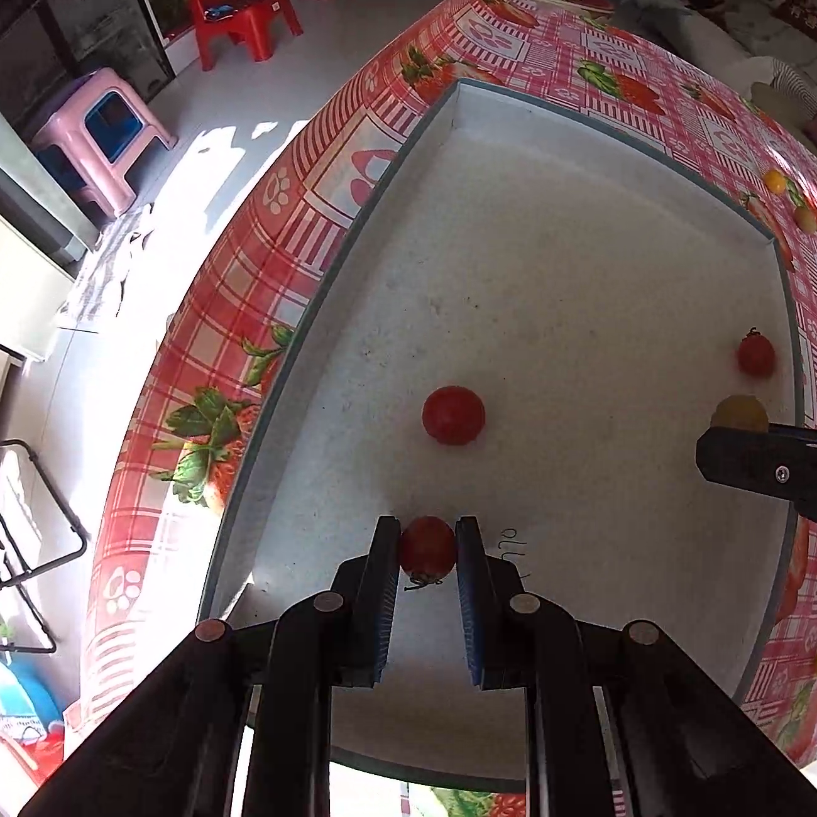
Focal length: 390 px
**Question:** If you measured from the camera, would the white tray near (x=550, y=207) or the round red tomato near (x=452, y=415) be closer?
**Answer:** The round red tomato.

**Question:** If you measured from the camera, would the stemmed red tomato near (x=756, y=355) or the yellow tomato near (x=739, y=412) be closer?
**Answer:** The yellow tomato.

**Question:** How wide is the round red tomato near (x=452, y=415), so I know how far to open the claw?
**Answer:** 0.8 in.

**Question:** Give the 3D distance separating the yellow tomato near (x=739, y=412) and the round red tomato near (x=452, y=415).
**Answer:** 4.2 in.

